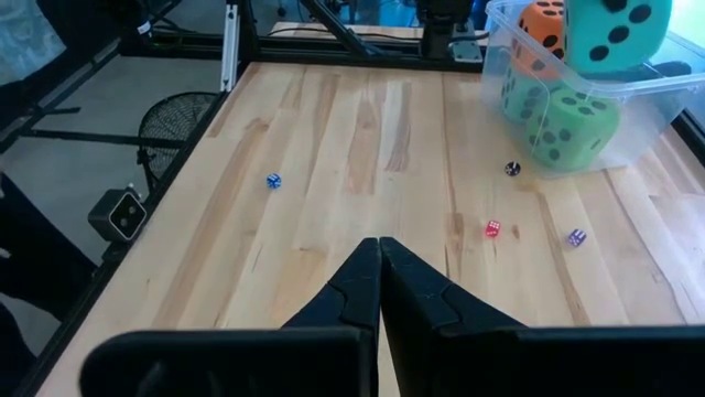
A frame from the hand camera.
Operator: Of point (540,102) and point (232,43), which is a longer way from the camera?
Robot: Point (232,43)
Operator: How far is point (188,323) to point (108,35)? Spell it out.
Robot: Two hundred ninety-one centimetres
Operator: Say which is nearer to the lens: point (551,85) or point (79,140).
Robot: Point (551,85)
Operator: Point (108,35) or point (188,323): which one is nearer the camera?
Robot: Point (188,323)
Operator: What is the depth value of point (469,277)? Spell it out.
Robot: Thirty-eight centimetres
